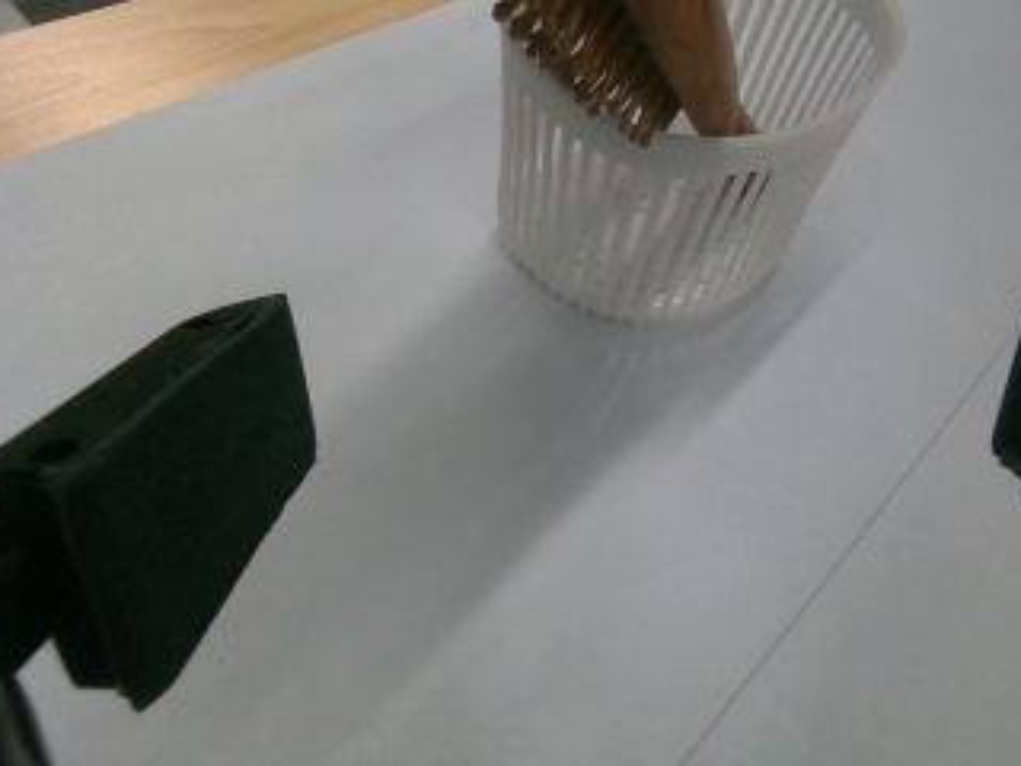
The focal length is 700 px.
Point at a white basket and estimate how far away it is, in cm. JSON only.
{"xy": [649, 231], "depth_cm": 21.2}
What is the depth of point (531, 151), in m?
0.208
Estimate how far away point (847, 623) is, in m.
0.214
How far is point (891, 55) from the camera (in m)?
0.208
